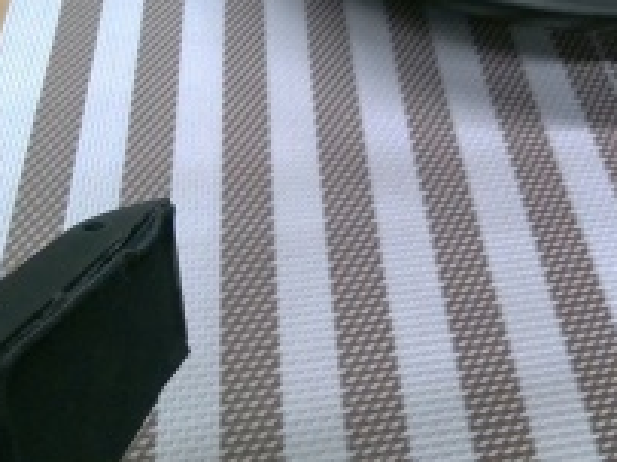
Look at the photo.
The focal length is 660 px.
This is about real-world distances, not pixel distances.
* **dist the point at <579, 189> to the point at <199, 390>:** 93 mm.
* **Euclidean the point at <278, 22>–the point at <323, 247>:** 76 mm.
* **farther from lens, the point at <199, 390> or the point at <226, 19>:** The point at <226, 19>.
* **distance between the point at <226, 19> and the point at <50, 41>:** 47 mm.
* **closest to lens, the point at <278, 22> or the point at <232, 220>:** The point at <232, 220>.
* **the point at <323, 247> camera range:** 147 mm.
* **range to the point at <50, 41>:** 193 mm.
